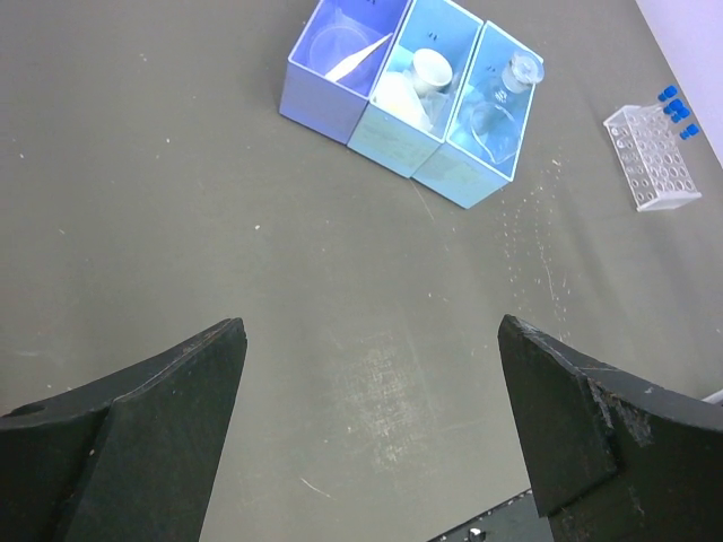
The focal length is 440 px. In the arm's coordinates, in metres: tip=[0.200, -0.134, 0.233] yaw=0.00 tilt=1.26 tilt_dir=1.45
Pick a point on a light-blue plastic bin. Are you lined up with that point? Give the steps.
Light-blue plastic bin: at (437, 25)
Where the gripper would land if lowered straight down: (275, 392)
Gap right in the picture ≈ 0.132 m
Gap up in the picture ≈ 0.374 m
Picture right, in the arm's axes = (cos(yaw), sin(yaw)) = (cos(0.00), sin(0.00)) = (1.000, 0.000)
Picture up, in the arm's axes = (-sin(yaw), cos(yaw)) = (0.000, 1.000)
Move = gap right × picture right + gap up × picture up = 0.132 × (1.000, 0.000) + 0.374 × (0.000, 1.000) = (0.132, 0.374) m
Target = tip + move = (0.200, -0.134) + (0.132, 0.374) = (0.332, 0.240) m
Length of the move = √(0.132² + 0.374²) = 0.397 m
Lined up (within 0.02 m)? 0.397 ≥ 0.02, so no
